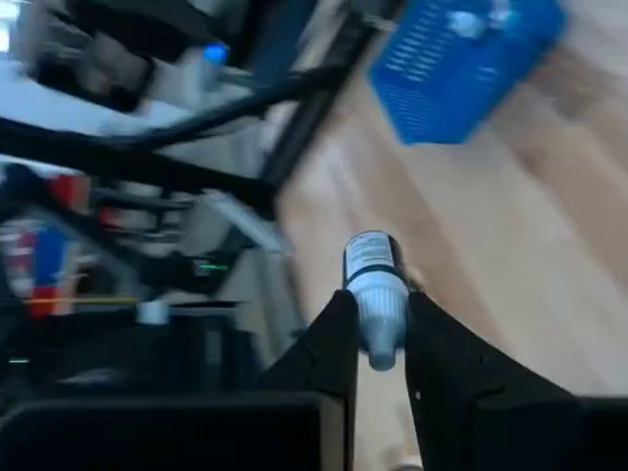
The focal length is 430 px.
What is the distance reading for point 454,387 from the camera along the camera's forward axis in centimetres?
6.6

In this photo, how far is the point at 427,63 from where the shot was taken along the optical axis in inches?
15.99

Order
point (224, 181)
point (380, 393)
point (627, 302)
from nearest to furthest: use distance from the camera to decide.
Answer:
point (627, 302) → point (380, 393) → point (224, 181)

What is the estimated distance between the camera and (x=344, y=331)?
3.18 inches

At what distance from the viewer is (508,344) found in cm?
29.9

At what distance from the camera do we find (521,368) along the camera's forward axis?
0.213 feet

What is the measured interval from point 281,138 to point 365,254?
56.5 cm

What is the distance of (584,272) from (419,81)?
0.24 meters

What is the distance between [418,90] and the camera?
1.357 ft

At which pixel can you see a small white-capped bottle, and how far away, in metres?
(373, 291), 0.103 metres

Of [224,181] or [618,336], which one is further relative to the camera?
[224,181]

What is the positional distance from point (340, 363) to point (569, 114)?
0.985 ft

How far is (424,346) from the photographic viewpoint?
0.08 meters

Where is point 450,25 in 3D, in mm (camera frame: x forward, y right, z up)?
(380, 126, 193)

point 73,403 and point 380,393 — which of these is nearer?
point 73,403

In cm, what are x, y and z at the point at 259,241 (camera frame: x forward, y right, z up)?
(61.9, -7.7, -0.9)

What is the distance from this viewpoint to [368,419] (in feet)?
1.36

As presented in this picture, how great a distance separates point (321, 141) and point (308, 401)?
0.57m
